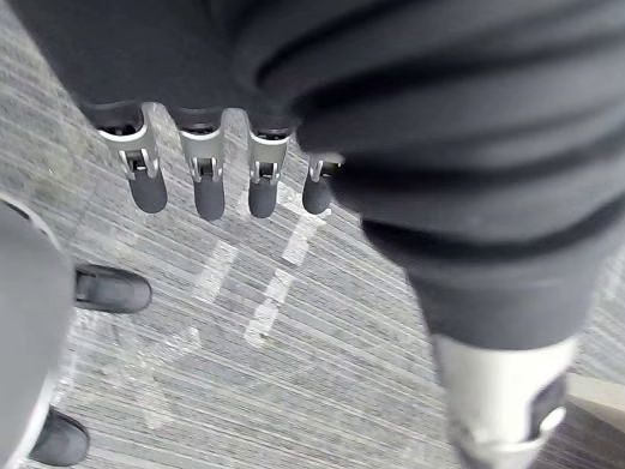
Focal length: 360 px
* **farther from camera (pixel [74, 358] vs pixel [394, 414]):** pixel [394, 414]
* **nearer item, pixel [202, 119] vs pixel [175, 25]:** pixel [175, 25]
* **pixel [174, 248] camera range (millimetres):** 553
